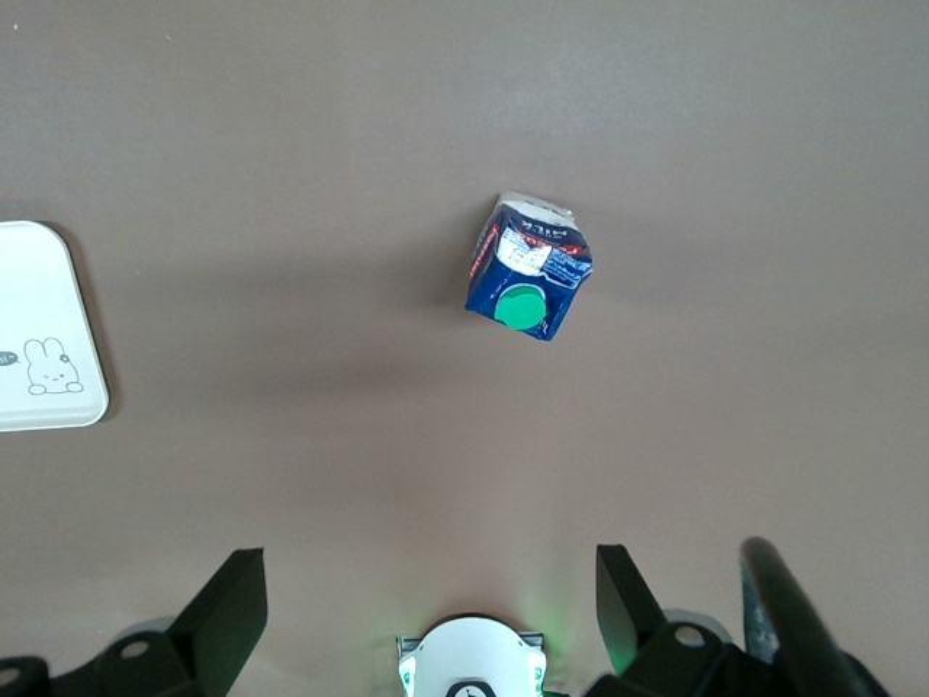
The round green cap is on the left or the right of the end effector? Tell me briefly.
Right, I think.
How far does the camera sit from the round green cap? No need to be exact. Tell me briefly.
Roughly 15 inches.
